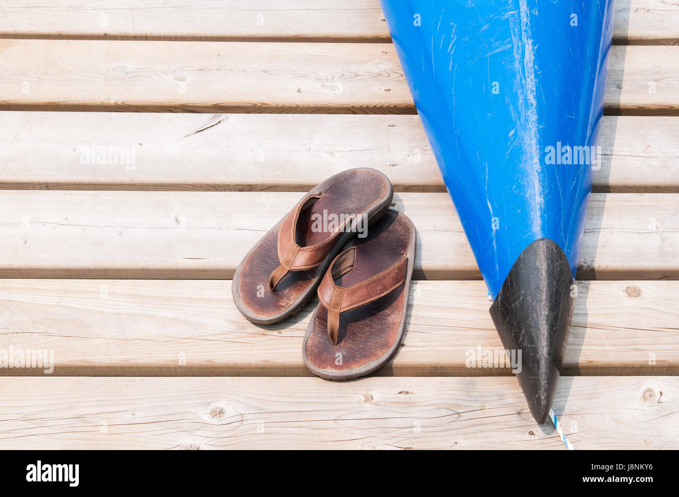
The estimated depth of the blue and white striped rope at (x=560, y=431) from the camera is one hundred ten centimetres.
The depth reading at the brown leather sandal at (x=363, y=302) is one hundred fifteen centimetres.
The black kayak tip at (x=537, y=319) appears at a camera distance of one hundred eight centimetres.
